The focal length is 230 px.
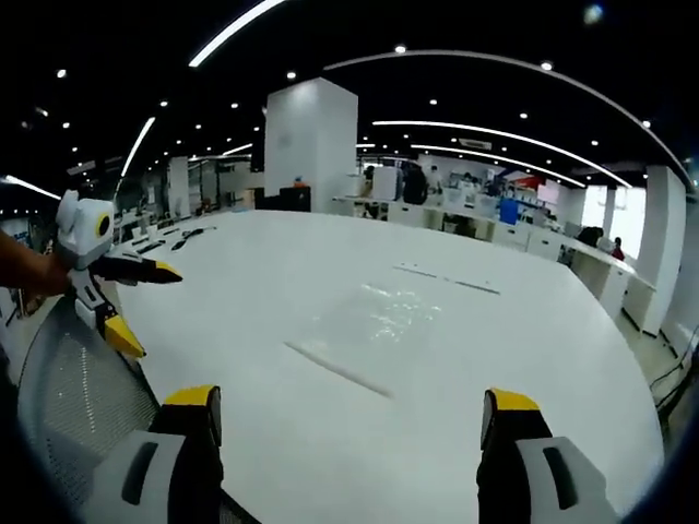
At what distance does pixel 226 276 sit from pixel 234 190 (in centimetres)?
693.2

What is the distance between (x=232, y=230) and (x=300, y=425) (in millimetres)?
1031

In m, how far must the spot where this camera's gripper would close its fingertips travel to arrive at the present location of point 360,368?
0.16

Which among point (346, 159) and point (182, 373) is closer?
point (182, 373)

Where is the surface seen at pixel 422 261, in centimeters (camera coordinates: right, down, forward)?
(21.4, -6.1, 66.3)

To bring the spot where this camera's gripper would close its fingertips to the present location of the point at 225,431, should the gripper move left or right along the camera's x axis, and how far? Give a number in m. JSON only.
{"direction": "left", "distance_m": 0.140}

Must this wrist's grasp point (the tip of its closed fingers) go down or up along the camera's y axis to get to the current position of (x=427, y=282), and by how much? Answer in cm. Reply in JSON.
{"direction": "up", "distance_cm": 5.5}

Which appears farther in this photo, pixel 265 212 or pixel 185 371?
pixel 265 212

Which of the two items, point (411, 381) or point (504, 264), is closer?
point (411, 381)

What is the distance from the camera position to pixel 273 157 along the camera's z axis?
300.2cm

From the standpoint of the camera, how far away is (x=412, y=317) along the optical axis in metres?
0.39

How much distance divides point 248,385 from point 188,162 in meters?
7.16

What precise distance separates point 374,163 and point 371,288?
5947 millimetres

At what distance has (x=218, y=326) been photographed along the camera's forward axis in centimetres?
33.7

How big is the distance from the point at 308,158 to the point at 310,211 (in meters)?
0.75

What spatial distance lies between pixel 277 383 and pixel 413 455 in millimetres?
173

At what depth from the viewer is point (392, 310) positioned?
412mm

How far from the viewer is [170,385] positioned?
0.21 m

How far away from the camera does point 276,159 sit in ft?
9.79

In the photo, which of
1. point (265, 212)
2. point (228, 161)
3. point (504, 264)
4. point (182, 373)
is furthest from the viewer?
point (228, 161)

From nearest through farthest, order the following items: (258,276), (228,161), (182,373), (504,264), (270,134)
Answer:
(182,373), (258,276), (504,264), (270,134), (228,161)

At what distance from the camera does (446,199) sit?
7.443 ft

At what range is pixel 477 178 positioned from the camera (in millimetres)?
5221

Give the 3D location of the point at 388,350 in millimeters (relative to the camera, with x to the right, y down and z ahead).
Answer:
(53, 98, 312)

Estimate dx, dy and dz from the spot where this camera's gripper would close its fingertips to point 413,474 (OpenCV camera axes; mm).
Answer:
(46, 119, 21)

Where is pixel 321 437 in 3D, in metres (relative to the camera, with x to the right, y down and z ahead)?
(-0.028, 0.152, 0.188)

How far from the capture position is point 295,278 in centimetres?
52.2
